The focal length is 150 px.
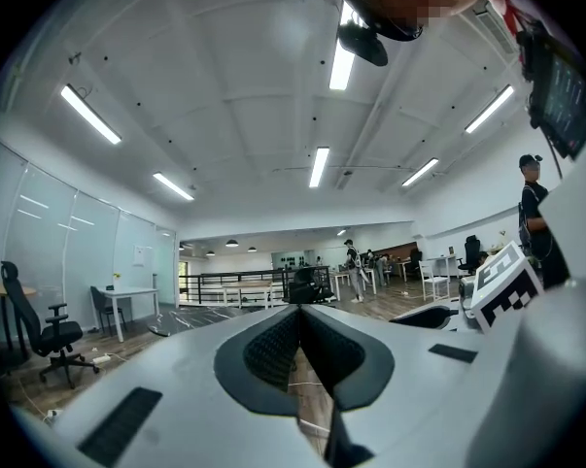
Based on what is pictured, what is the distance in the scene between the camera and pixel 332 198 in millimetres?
4291

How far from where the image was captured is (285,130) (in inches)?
98.93

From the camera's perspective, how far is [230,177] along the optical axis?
12.289 ft

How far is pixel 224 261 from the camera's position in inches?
185.57

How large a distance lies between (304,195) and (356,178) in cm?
160.7

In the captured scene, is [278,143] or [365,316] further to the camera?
[278,143]

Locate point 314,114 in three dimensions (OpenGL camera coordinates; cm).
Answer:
(36.8, 211.5, -213.4)

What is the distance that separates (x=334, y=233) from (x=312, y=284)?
3.905 m

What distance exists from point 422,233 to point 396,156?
9.315 feet

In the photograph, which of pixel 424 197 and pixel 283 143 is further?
pixel 424 197

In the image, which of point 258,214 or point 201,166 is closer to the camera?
point 201,166

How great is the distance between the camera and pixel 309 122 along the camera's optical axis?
7.581ft

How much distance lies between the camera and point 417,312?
167 mm

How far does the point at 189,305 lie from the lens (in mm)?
3500

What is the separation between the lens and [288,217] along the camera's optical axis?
13.608ft

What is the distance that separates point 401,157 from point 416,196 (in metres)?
1.999

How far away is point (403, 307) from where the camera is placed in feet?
7.232

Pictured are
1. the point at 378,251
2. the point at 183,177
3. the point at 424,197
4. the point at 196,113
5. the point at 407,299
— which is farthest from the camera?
the point at 378,251

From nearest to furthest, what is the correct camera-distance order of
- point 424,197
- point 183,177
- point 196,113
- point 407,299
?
point 196,113
point 407,299
point 183,177
point 424,197

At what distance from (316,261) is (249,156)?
365.6 centimetres

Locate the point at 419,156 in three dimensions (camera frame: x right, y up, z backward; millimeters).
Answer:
(3213, 1979, -2764)

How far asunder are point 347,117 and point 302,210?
2590 millimetres

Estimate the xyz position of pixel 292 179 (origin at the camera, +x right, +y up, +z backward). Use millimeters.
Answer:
(-30, 1583, -4059)
